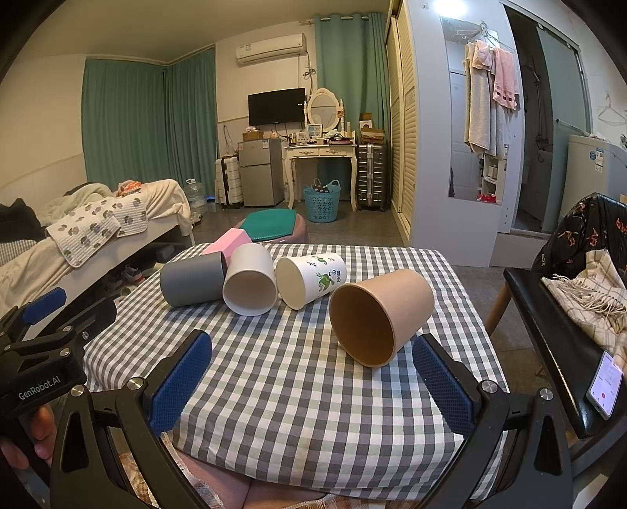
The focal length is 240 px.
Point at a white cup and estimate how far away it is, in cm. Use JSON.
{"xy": [303, 278], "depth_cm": 28.7}
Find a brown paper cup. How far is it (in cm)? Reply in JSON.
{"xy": [377, 333], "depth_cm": 26.6}
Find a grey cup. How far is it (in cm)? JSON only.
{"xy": [194, 280], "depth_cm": 31.5}
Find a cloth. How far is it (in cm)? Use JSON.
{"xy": [281, 407], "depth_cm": 18.8}
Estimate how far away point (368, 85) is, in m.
2.147
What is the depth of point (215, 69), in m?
2.342
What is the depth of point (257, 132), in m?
2.431
